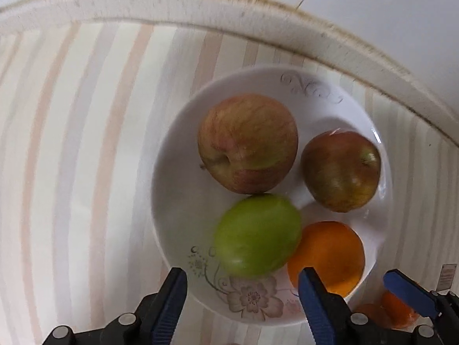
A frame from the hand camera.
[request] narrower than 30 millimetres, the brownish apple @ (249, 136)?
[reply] no
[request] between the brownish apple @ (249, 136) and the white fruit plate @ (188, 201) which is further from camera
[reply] the white fruit plate
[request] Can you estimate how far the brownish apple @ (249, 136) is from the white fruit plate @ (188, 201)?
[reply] about 70 millimetres
